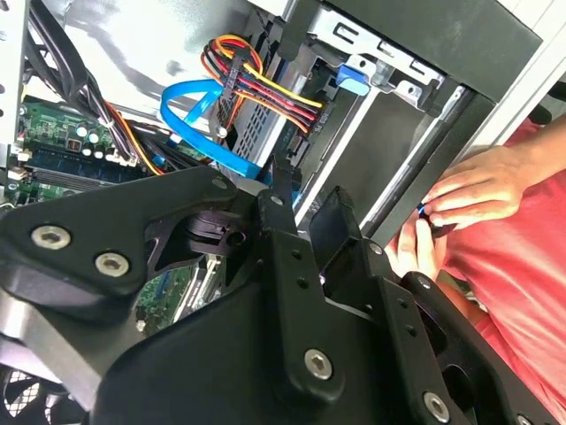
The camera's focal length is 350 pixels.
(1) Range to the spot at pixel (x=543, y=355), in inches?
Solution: 23.1 inches.
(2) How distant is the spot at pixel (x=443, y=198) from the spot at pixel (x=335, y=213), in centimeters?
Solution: 35.3 centimeters.
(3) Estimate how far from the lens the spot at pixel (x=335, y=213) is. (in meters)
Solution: 0.143 meters.
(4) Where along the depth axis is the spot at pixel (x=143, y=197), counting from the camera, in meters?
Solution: 0.087 meters.
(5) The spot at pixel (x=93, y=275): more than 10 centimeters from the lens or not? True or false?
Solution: False.
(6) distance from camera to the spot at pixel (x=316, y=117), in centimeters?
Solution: 18.3 centimeters.
